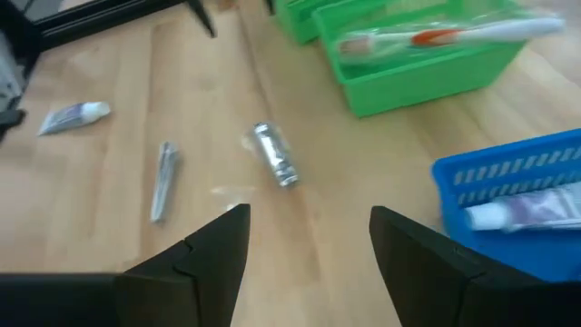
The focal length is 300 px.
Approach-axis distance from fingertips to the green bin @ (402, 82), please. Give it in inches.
About 5.6 inches
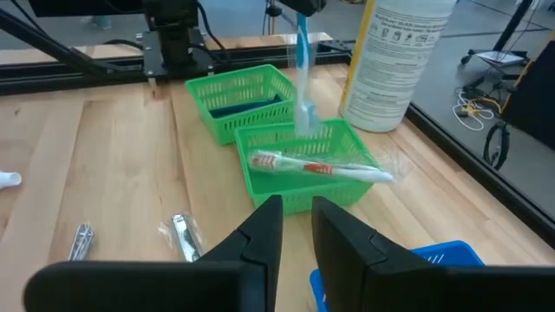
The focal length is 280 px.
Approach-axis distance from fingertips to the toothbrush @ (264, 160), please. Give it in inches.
About 8.4 inches
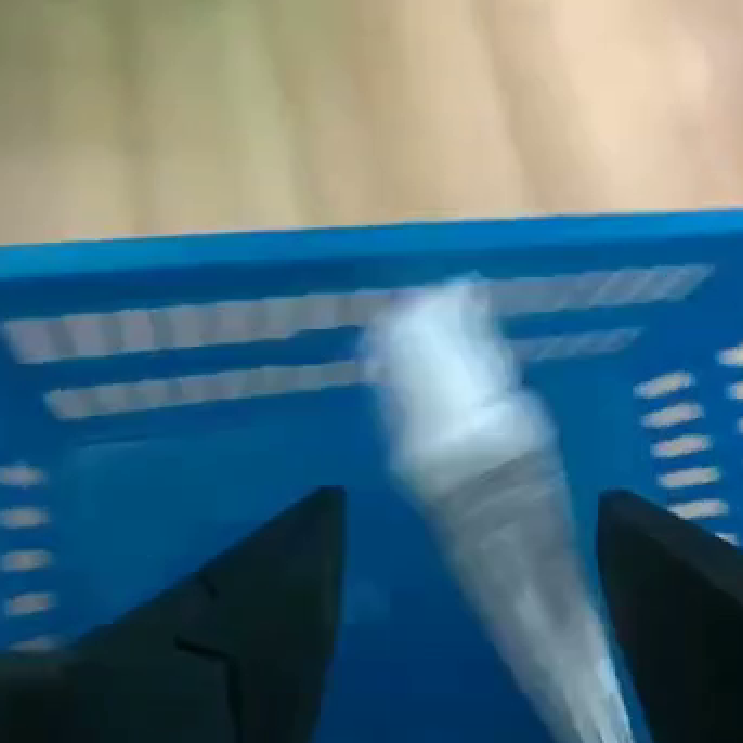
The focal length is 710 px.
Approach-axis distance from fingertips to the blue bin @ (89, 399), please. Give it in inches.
About 0.8 inches
